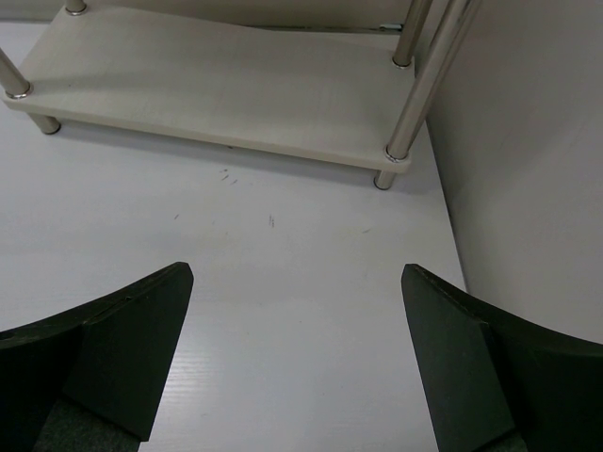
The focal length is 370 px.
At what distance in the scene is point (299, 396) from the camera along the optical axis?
1.254ft

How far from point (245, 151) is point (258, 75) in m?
0.100

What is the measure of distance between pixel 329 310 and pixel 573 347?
36.7 cm

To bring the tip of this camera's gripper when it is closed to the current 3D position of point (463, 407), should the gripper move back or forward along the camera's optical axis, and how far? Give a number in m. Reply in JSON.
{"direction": "back", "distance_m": 0.059}

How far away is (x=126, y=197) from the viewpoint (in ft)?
1.532

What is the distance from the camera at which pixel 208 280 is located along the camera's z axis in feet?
1.407

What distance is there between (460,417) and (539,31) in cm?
39.8

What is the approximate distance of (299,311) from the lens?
1.380 ft

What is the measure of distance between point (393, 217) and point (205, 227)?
23.9 centimetres

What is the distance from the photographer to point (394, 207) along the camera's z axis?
0.490m

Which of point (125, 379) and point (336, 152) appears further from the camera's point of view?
point (336, 152)

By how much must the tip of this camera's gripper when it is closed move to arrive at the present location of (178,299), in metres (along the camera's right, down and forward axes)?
(-0.043, 0.009, -0.013)

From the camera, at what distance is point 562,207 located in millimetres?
331

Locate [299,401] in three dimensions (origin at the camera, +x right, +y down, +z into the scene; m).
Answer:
(-0.011, 0.184, 0.380)

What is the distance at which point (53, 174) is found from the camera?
0.473 metres

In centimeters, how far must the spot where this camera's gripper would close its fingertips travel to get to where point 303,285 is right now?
29.0

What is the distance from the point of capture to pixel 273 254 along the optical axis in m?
0.448

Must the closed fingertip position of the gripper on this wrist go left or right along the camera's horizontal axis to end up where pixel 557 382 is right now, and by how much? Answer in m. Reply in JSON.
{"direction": "right", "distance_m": 0.044}

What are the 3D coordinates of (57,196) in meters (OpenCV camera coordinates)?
(-0.317, -0.034, 0.460)

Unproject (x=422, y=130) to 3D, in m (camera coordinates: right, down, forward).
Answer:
(0.169, -0.139, 0.552)

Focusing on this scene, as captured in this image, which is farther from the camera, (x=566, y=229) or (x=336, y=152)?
(x=336, y=152)

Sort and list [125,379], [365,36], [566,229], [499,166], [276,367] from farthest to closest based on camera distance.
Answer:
[365,36]
[499,166]
[276,367]
[566,229]
[125,379]

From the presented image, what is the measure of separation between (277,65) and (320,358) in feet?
1.235

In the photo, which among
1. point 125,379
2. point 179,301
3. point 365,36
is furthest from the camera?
point 365,36

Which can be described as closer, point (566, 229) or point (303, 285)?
point (566, 229)

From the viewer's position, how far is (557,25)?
33.2 centimetres

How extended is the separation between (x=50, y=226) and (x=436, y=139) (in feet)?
1.786
